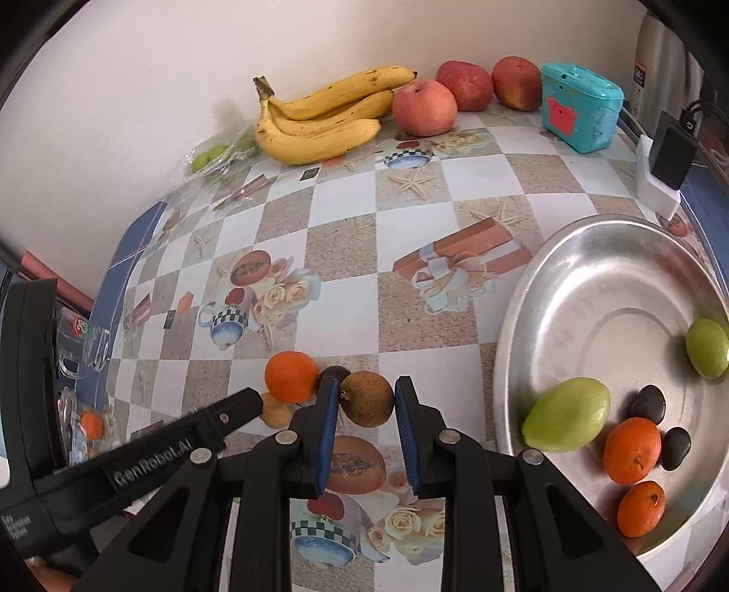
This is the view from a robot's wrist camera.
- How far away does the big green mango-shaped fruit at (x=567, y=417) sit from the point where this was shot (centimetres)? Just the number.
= 10.3
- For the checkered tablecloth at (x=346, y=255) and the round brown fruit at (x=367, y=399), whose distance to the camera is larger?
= checkered tablecloth
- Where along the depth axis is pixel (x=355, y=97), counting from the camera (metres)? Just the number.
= 0.270
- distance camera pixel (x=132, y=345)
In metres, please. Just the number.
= 0.296
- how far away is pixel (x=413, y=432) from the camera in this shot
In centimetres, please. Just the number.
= 8.0
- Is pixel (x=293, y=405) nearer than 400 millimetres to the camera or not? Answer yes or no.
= yes
